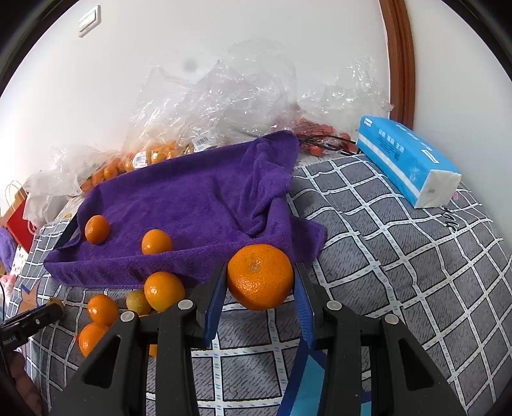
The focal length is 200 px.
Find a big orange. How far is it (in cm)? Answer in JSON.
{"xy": [260, 277], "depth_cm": 10.0}
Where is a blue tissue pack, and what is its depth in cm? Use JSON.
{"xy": [408, 165], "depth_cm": 17.2}
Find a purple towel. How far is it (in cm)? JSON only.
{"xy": [198, 204], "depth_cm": 23.5}
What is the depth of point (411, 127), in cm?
36.9
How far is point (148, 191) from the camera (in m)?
0.291
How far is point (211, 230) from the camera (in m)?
0.199
